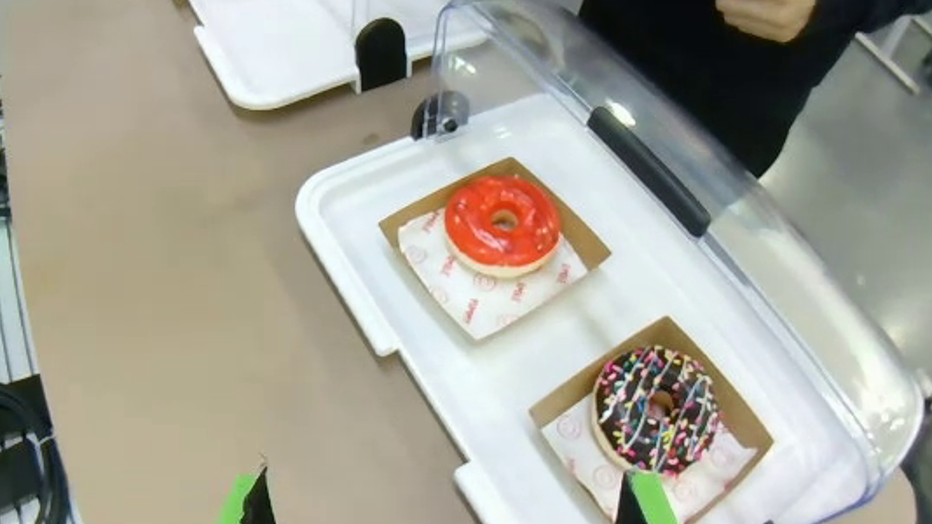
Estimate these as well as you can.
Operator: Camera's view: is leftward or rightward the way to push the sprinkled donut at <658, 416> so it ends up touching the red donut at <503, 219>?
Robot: leftward
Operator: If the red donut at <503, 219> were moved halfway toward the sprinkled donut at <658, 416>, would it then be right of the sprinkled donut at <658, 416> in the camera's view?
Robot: no
